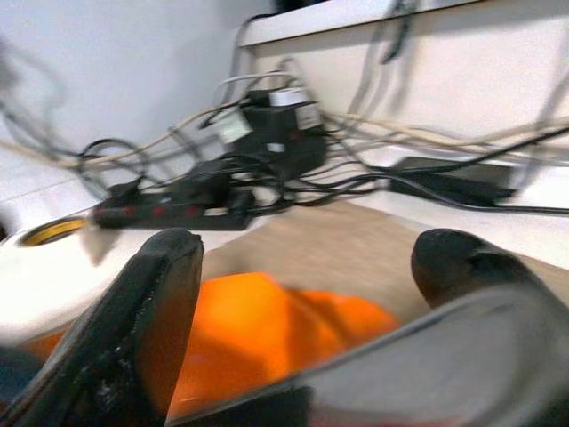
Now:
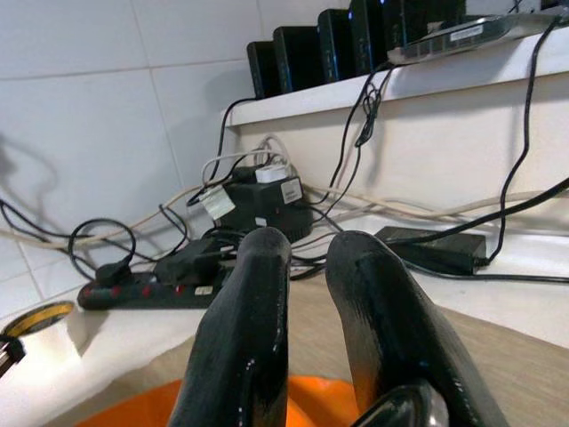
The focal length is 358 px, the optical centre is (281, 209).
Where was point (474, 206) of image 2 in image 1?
[505, 135]
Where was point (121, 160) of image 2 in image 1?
[129, 77]
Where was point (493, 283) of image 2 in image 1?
[518, 215]
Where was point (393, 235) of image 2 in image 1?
[413, 164]
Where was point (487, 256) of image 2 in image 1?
[512, 187]
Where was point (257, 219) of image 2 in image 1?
[270, 145]
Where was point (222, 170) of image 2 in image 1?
[235, 92]
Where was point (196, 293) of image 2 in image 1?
[208, 214]
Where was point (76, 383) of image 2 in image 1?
[92, 292]
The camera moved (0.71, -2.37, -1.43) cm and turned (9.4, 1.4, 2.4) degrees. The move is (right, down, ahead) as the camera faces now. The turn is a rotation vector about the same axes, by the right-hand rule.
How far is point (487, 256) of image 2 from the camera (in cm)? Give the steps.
Same point in image 1: (512, 187)
Lens distortion: small
Corrected for the turn = (512, 187) rotated by (-9.4, -1.4, -2.4) degrees = (500, 236)
Parallax in y = 236 − 256 = -20 px
Pixels from centre = 236 − 209 = 27 px
Depth = (focal length × move down − pixels from centre × move ahead) ÷ parallax = (358 × (-2.37) − 27 × (-1.43)) ÷ (-20) = (-848.46 − (-38.61)) ÷ (-20) = -809.85 ÷ (-20) = 40.5 cm
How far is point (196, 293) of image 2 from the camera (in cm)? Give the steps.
Same point in image 1: (208, 214)
Lens distortion: small
Corrected for the turn = (208, 214) rotated by (-9.4, -1.4, -2.4) degrees = (199, 277)
Parallax in y = 277 − 293 = -16 px
Pixels from centre = 277 − 209 = 68 px
Depth = (focal length × move down − pixels from centre × move ahead) ÷ parallax = (358 × (-2.37) − 68 × (-1.43)) ÷ (-16) = (-848.46 − (-97.24)) ÷ (-16) = -751.22 ÷ (-16) = 47.0 cm
